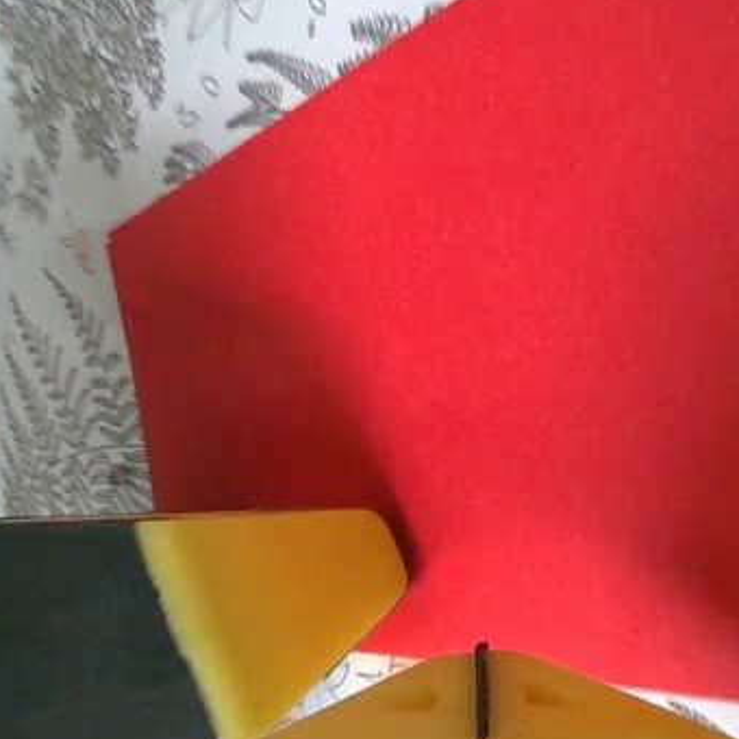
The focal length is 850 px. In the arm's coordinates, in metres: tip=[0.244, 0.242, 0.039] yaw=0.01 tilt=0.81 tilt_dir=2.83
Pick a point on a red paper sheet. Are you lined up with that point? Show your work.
Red paper sheet: at (709, 283)
Going straight down, the gripper lands at: (624, 608)
Gap right in the picture ≈ 0.010 m
Gap up in the picture ≈ 0.044 m
Picture right, in the arm's axes = (cos(yaw), sin(yaw)) = (cos(0.01), sin(0.01)) = (1.000, 0.010)
Picture up, in the arm's axes = (-sin(yaw), cos(yaw)) = (-0.010, 1.000)
Move = gap right * picture right + gap up * picture up = 0.010 * (1.000, 0.010) + 0.044 * (-0.010, 1.000) = (0.010, 0.044) m
Goal = tip + move = (0.244, 0.242) + (0.010, 0.044) = (0.254, 0.286) m
Distance to move = sqrt(0.010^2 + 0.044^2) = 0.045 m
Lined up (within 0.02 m)? 0.045 >= 0.02, so no
